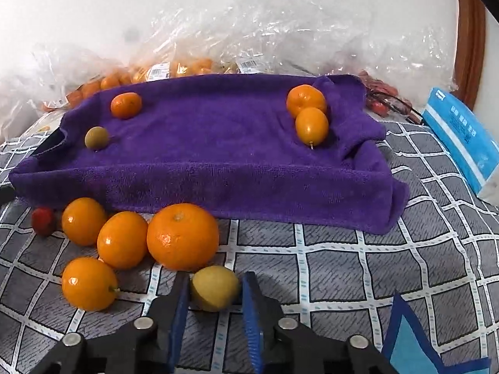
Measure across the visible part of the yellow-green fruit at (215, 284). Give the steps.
Actual size ≈ 2.2 cm
Endpoints: (215, 265), (215, 311)
Size in pixels = 311 − 265 = 46 px
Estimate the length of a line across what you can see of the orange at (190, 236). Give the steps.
Actual size ≈ 3.9 cm
Endpoints: (147, 235), (218, 238)
Size in pixels = √((218 − 147)² + (238 − 235)²) = 71 px
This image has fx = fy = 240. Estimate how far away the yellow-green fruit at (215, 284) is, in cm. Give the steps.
Distance from the camera = focal length × actual size / size in pixels = 240 × 2.2 / 46 = 11.5 cm
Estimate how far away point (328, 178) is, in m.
0.126
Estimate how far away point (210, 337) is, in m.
0.106
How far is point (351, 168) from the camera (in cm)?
16.5
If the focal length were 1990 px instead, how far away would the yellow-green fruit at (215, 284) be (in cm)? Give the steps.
Distance from the camera = focal length × actual size / size in pixels = 1990 × 2.2 / 46 = 95.2 cm
